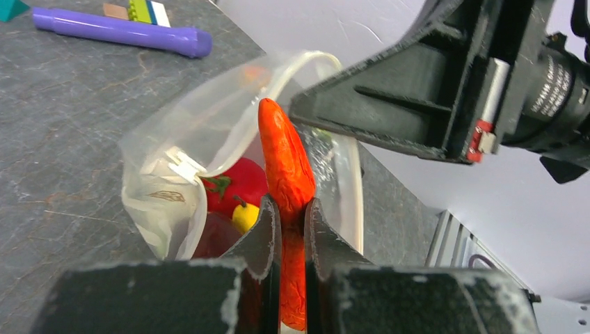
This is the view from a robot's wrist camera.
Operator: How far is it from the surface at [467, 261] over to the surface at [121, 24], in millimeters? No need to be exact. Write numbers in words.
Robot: Seven hundred twenty millimetres.
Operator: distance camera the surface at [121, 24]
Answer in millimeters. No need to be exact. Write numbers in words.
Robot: Four hundred thirty-five millimetres.
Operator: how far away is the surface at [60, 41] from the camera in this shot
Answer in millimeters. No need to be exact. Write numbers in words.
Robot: Four hundred six millimetres.
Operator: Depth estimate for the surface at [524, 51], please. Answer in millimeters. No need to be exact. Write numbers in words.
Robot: One hundred thirty-five millimetres.
